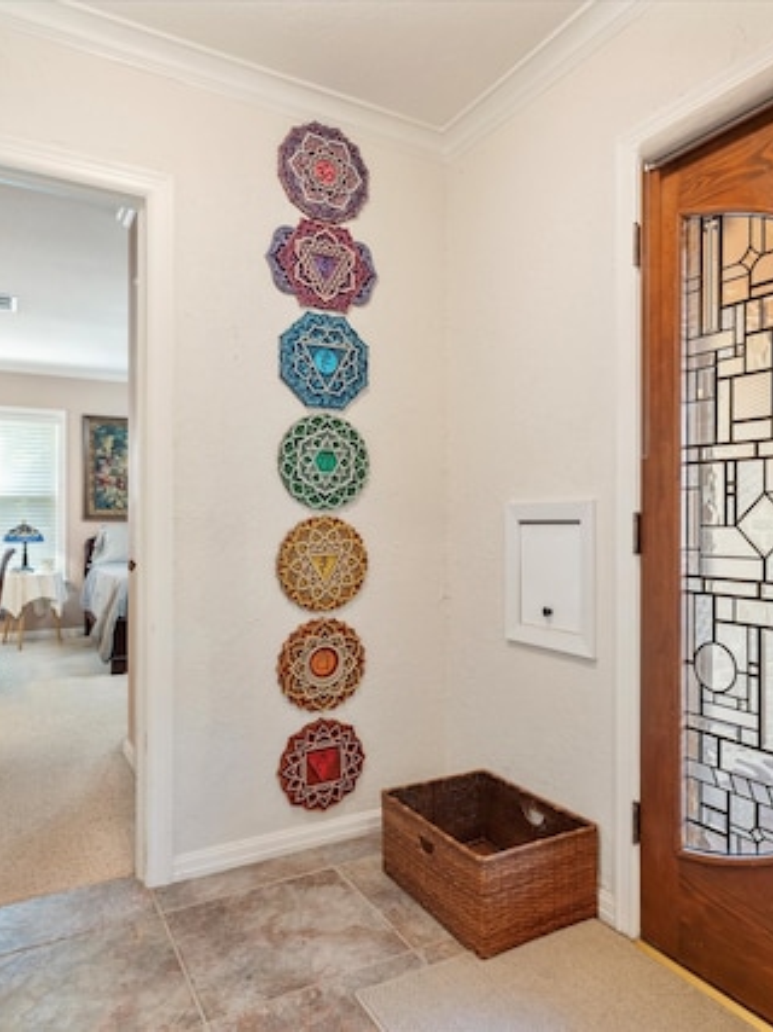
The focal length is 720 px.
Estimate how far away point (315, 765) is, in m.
2.416
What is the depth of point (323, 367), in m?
2.389
